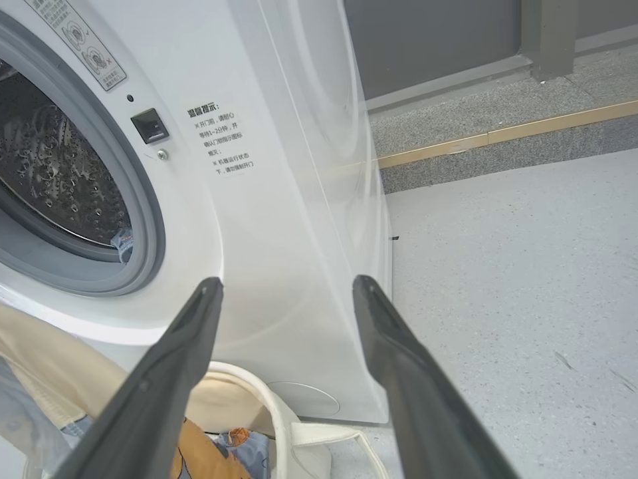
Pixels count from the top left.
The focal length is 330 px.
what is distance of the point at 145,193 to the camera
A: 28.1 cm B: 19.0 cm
A
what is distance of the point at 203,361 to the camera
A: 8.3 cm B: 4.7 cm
A
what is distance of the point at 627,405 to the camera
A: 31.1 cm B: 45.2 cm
B
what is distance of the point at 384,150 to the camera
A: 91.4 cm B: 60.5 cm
A
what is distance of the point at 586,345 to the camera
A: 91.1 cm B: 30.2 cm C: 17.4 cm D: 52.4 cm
D
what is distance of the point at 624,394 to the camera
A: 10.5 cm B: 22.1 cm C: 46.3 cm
C
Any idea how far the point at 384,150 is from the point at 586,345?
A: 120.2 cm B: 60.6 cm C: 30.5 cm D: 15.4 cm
B
